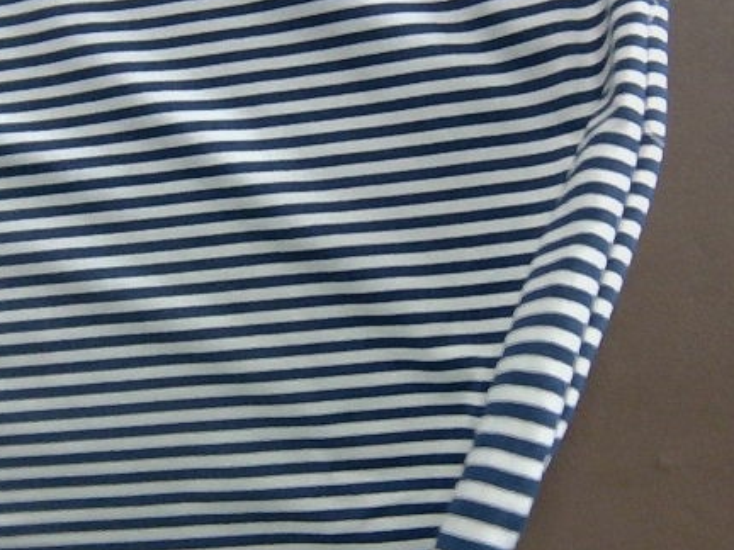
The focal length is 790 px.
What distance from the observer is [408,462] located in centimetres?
20.5

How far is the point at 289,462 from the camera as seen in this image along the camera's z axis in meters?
0.209

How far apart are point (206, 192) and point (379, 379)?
0.233ft

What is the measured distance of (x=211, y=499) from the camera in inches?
8.29

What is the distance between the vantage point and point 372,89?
0.720ft

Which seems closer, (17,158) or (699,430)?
(699,430)

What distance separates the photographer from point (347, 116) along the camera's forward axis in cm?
22.0

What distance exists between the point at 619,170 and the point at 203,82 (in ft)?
0.387

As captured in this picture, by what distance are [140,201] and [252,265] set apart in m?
0.038

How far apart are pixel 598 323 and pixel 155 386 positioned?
4.68 inches

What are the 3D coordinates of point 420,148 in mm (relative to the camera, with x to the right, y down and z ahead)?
(15, -35, 217)

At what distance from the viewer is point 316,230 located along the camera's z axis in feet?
0.704

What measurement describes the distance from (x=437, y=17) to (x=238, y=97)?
0.061 meters

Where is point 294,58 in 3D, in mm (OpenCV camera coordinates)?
(-21, -62, 223)

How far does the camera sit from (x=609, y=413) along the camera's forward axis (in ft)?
0.677

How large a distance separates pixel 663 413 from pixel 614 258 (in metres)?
0.043

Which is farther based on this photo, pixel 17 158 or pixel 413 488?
pixel 17 158

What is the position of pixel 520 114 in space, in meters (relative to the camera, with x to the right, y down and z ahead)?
(0.042, -0.044, 0.214)

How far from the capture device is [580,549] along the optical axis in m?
0.207

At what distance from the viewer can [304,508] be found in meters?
0.206
